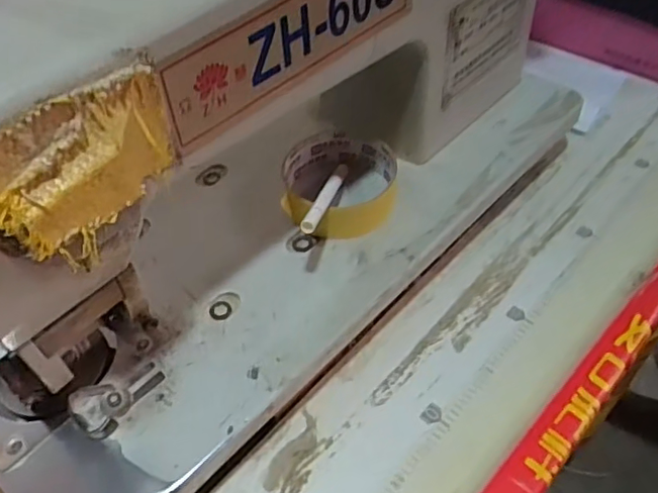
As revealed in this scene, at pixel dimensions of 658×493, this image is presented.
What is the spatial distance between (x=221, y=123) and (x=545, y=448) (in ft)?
0.889

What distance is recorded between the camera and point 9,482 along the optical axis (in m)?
0.315

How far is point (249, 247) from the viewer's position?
0.421m

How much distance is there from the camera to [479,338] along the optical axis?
42.7 cm

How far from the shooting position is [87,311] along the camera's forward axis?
0.302 meters

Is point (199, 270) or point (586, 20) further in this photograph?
point (586, 20)

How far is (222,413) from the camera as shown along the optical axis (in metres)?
0.338

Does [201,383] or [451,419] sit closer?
[201,383]

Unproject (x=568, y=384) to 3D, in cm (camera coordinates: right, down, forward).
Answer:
(15.4, 8.9, 39.9)

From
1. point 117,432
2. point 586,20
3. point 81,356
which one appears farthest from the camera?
point 586,20

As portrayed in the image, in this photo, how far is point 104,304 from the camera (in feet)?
1.019

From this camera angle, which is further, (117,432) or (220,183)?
(220,183)

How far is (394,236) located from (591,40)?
0.373 meters

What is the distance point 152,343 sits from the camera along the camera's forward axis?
366 millimetres

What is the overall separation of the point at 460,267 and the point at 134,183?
28.6 cm

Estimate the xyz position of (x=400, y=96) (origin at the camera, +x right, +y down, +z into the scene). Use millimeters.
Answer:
(50, -105, 427)

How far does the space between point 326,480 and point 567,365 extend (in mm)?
176

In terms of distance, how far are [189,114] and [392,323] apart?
0.756ft

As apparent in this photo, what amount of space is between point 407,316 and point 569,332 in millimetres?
109

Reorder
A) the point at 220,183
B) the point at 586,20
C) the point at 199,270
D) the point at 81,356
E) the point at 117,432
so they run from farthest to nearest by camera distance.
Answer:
the point at 586,20, the point at 220,183, the point at 199,270, the point at 81,356, the point at 117,432

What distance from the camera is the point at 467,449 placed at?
1.220 feet

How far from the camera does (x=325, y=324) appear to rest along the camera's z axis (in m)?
0.375

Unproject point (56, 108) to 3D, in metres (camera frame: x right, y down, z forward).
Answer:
(-0.101, -0.051, 0.216)
